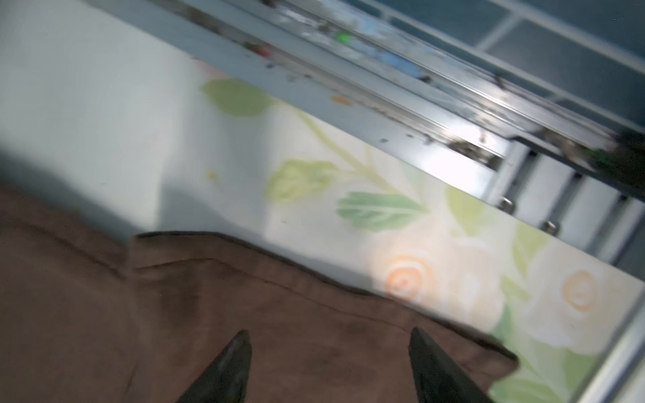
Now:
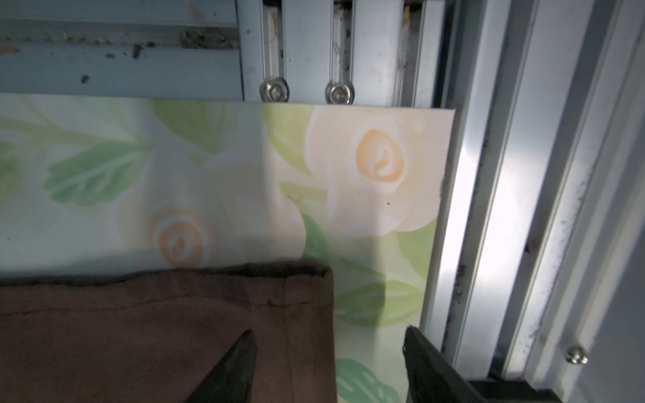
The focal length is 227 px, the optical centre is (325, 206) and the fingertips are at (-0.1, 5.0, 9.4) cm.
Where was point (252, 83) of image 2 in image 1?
[494, 195]
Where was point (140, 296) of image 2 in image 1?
[359, 309]
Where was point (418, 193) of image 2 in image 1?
[594, 328]
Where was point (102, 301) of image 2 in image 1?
[329, 299]
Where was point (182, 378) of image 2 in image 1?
[352, 391]
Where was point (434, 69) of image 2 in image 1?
[620, 243]
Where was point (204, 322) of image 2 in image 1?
[390, 351]
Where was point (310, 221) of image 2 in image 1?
[508, 311]
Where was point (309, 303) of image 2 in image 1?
[490, 376]
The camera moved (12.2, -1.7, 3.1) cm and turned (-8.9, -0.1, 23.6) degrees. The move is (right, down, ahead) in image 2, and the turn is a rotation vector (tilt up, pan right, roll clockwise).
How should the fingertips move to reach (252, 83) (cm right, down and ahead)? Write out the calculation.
Match in image 1: (494, 195)
Lens distortion: small
Without the rotation = (494, 195) rotated by (8.9, 0.1, -23.6) degrees = (475, 89)
Shift in x = 475 − 252 = 223 px
Pixels from centre = 475 − 325 = 150 px
Depth = (focal length × move right − pixels from centre × move ahead) ÷ shift = (227 × 12.2 − 150 × 3.1) ÷ 223 = (2769.4 − 465) ÷ 223 = 2304.4 ÷ 223 = 10.3 cm
Right of the camera ≈ -3.3 cm
Down from the camera ≈ -5.2 cm
From the fingertips = (right, down, depth) − fingertips = (-3.3, -5.2, 10.3) − (-0.1, 5.0, 9.4) = (-3.2, -10.2, 0.9) cm
Would the fingertips close on that exact spot? no
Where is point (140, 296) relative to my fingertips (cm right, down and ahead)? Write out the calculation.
Match in image 1: (359, 309)
Lens distortion: small
Without the rotation = (359, 309) rotated by (8.9, 0.1, -23.6) degrees = (387, 249)
Shift in x = 387 − 140 = 247 px
Pixels from centre = 387 − 325 = 62 px
Depth = (focal length × move right − pixels from centre × move ahead) ÷ shift = (227 × 12.2 − 62 × 3.1) ÷ 247 = (2769.4 − 192.2) ÷ 247 = 2577.2 ÷ 247 = 10.4 cm
Right of the camera ≈ -8.5 cm
Down from the camera ≈ 3.9 cm
From the fingertips = (right, down, depth) − fingertips = (-8.5, 3.9, 10.4) − (-0.1, 5.0, 9.4) = (-8.4, -1.1, 1.0) cm
Would the fingertips close on that exact spot? no
